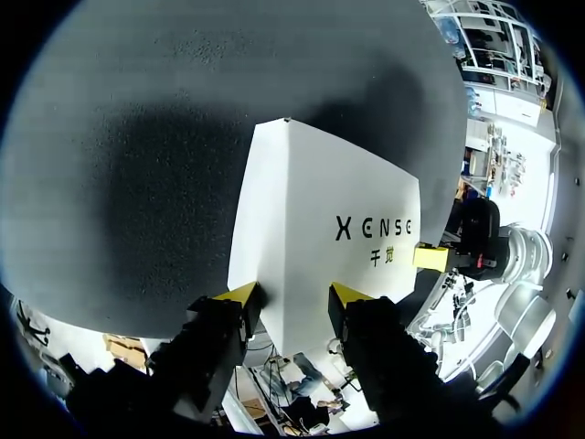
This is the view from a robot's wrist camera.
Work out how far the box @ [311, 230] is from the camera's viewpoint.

~11.1 cm

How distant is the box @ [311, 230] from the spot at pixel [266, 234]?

~2.6 cm

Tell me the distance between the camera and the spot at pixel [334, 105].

~15.5 cm

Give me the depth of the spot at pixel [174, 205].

~11.9 cm

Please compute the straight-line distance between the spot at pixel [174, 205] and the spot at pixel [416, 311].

~138.1 cm

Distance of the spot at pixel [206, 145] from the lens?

~11.7 cm

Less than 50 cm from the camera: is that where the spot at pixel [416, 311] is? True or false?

False

